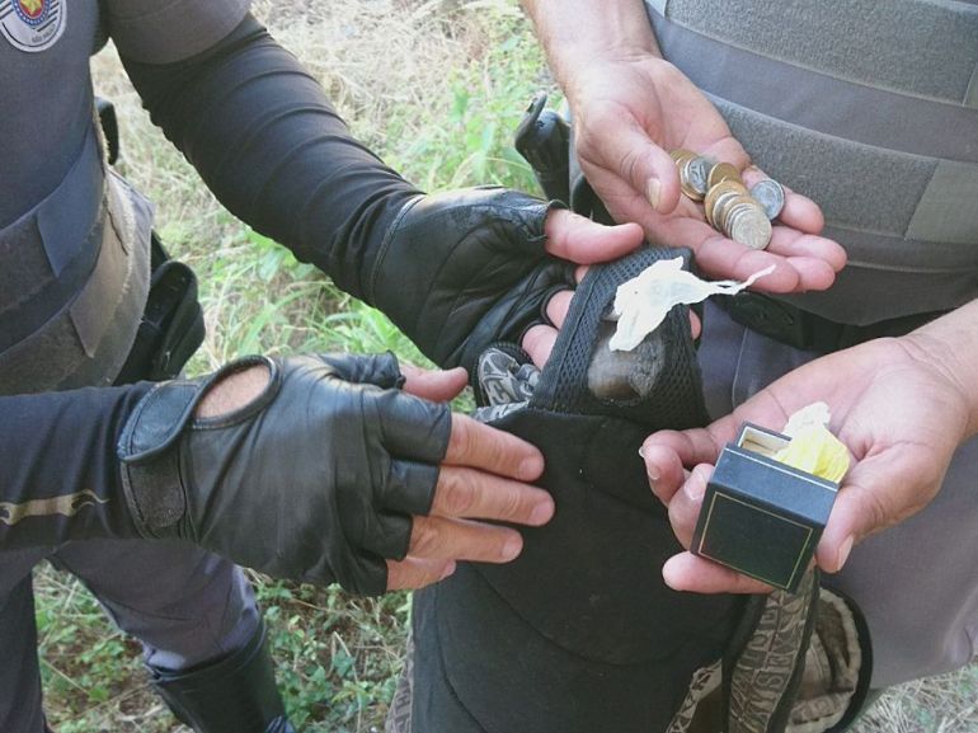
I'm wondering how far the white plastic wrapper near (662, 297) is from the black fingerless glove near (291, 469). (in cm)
18.2
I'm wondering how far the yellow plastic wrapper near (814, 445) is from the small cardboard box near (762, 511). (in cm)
5.3
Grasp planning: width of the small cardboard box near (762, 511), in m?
0.057
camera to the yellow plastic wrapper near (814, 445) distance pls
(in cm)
62.4
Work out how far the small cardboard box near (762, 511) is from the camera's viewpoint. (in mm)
588
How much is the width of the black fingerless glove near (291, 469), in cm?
9.8
